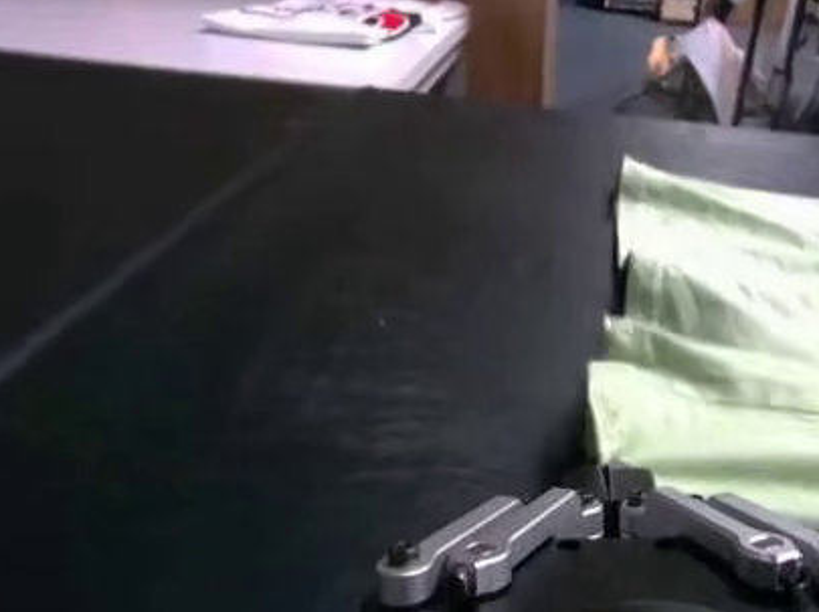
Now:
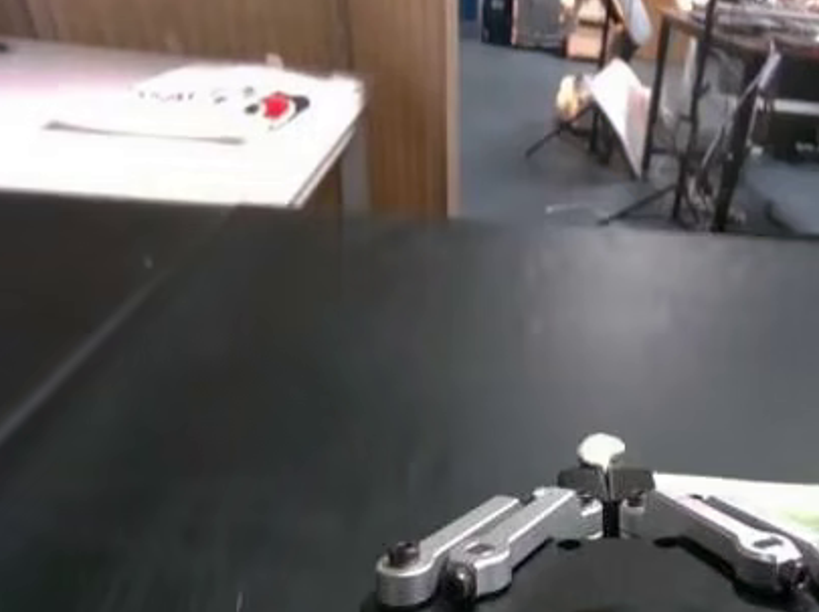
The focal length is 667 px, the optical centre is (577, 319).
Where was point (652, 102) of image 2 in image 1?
[745, 63]
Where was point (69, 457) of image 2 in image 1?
[244, 237]
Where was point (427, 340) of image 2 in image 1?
[529, 188]
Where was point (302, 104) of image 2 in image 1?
[415, 20]
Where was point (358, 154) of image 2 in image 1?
[461, 81]
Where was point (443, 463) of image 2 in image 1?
[543, 266]
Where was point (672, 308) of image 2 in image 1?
[753, 182]
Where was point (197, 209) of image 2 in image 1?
[329, 90]
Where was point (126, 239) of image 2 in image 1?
[273, 107]
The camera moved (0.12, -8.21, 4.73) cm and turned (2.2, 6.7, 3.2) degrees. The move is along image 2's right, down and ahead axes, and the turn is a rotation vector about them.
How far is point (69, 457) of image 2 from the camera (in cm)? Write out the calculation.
In image 1: (244, 237)
Lens distortion: small
With the camera's turn undone = (244, 237) rotated by (-2.2, -6.7, -3.2) degrees = (138, 280)
Parallax in y = 280 - 457 = -177 px
Pixels from centre = 280 - 319 = -39 px
Depth = (focal length * move down - pixels from centre * move ahead) / parallax = (667 * (-8.21) - (-39) * 4.73) / (-177) = (-5476.07 - (-184.47)) / (-177) = -5291.6 / (-177) = 29.9 cm
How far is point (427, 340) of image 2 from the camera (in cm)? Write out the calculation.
In image 1: (529, 188)
Lens distortion: small
With the camera's turn undone = (529, 188) rotated by (-2.2, -6.7, -3.2) degrees = (444, 218)
Parallax in y = 218 - 340 = -122 px
Pixels from centre = 218 - 319 = -101 px
Depth = (focal length * move down - pixels from centre * move ahead) / parallax = (667 * (-8.21) - (-101) * 4.73) / (-122) = (-5476.07 - (-477.73)) / (-122) = -4998.34 / (-122) = 41.0 cm
